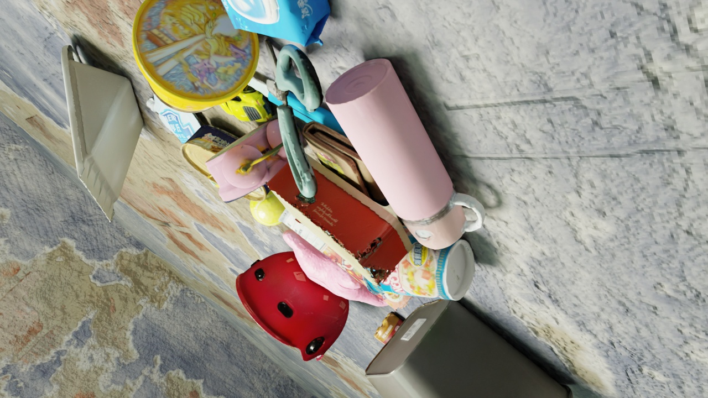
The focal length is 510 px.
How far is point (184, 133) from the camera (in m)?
0.818
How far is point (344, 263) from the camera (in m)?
0.694
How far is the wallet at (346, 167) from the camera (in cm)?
56.9
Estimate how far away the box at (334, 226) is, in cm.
58.0
